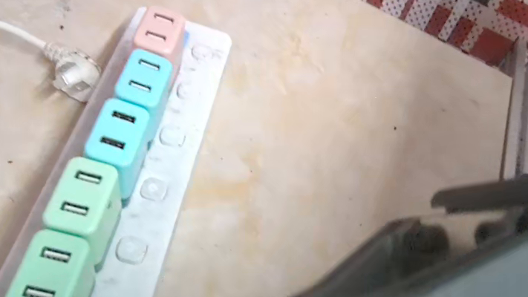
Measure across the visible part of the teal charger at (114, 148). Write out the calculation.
Real size ≈ 3.0 cm
Opposite edges: (87, 140), (143, 158)
Size in pixels = √((143 − 87)² + (158 − 140)²) = 59 px
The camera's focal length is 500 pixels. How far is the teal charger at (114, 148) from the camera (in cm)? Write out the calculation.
Distance from the camera = focal length × real size / size in pixels = 500 × 3.0 / 59 = 25.4 cm
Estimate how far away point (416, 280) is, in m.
0.10
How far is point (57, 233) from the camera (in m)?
0.23
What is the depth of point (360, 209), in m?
0.39
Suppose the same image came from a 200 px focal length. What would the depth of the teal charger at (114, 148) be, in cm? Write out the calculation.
Distance from the camera = focal length × real size / size in pixels = 200 × 3.0 / 59 = 10.2 cm
